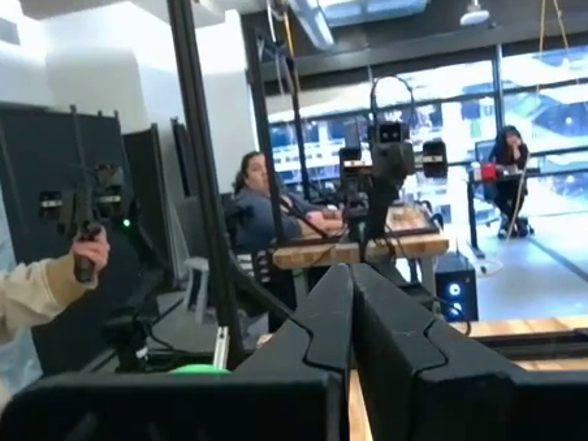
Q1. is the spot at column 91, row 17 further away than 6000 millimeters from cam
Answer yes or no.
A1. no

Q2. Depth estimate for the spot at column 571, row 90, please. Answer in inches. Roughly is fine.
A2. 172 inches

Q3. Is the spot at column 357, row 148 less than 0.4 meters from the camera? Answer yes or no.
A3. no

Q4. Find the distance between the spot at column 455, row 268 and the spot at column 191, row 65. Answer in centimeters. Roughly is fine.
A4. 207 centimeters

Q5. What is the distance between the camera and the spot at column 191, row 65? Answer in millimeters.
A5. 777 millimeters

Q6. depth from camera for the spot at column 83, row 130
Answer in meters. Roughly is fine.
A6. 3.13 meters

